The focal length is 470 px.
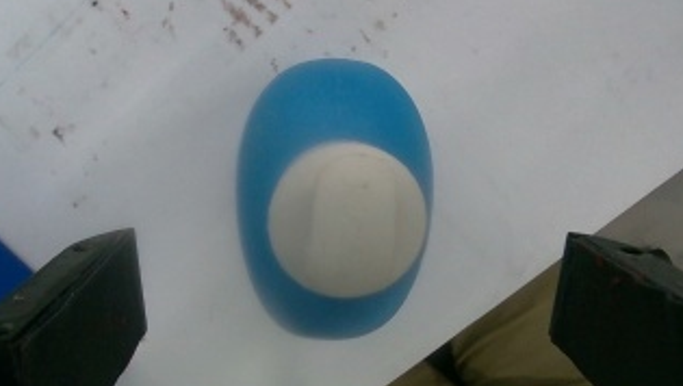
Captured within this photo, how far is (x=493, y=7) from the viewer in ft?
0.95

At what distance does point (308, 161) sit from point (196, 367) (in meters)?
0.26

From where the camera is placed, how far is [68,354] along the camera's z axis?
67 millimetres

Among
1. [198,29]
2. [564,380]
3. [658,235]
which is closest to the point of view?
[198,29]

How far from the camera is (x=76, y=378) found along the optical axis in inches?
2.71

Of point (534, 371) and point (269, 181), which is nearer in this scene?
point (269, 181)

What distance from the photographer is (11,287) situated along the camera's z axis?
258 mm

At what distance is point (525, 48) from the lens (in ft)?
0.97

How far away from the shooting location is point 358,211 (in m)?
0.09

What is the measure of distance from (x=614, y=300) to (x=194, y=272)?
0.838 feet

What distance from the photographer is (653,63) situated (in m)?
0.31

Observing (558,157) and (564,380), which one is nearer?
(558,157)

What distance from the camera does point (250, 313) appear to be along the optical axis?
0.30m

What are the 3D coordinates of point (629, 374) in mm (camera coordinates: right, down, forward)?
(47, 30, 79)

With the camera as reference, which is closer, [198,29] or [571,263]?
[571,263]

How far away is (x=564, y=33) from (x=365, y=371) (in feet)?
0.81

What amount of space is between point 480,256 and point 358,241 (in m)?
0.24

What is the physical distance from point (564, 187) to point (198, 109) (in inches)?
9.23

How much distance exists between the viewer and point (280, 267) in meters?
0.10

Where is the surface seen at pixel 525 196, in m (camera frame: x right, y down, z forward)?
(0.116, 0.003, 0.311)

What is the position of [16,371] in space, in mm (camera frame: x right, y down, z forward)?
(-42, 23, 56)

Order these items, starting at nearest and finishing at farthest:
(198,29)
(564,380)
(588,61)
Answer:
(198,29) → (588,61) → (564,380)

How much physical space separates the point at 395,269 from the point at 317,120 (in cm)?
3.7
